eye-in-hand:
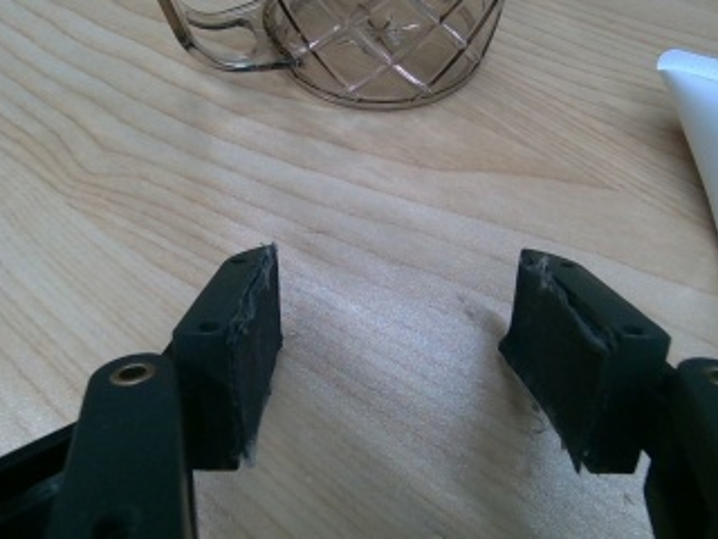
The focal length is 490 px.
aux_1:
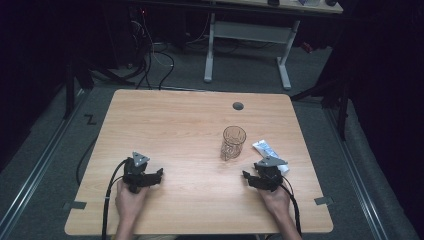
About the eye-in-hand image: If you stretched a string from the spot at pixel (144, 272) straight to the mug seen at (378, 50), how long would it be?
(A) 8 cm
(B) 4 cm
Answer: (A) 8 cm
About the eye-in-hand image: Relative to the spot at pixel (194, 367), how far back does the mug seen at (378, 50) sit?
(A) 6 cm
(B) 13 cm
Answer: (A) 6 cm
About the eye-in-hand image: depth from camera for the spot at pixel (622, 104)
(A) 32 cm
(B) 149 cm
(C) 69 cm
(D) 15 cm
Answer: (D) 15 cm
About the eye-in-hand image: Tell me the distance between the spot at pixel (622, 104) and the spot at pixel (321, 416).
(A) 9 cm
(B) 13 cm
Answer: (B) 13 cm
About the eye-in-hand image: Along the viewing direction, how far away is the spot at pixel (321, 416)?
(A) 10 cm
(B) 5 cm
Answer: (A) 10 cm
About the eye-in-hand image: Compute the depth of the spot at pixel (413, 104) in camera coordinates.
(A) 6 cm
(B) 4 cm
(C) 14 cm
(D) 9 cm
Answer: (C) 14 cm
